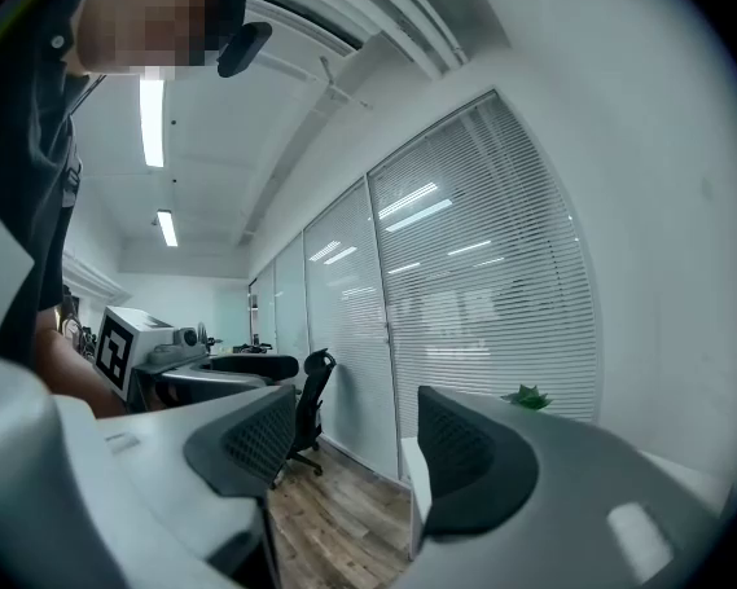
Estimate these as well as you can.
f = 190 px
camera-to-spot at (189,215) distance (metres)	2.78
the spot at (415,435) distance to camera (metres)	1.12
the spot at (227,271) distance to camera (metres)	4.02
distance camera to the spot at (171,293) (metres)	3.14
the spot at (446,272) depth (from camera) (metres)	1.05
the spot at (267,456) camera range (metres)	0.06
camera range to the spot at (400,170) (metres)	1.26
